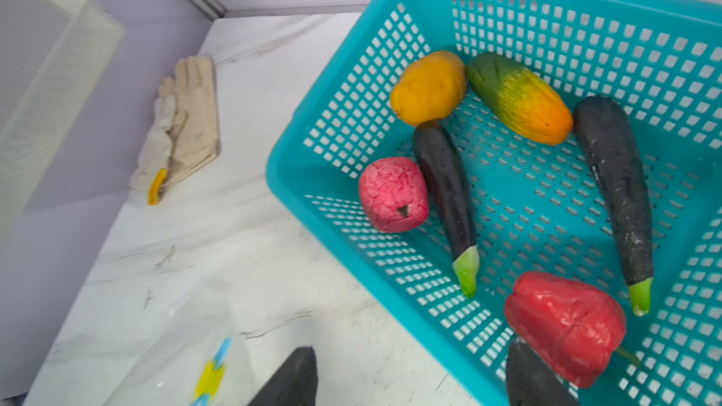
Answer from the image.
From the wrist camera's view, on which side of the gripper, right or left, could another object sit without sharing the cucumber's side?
left
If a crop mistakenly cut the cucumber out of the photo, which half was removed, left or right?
right
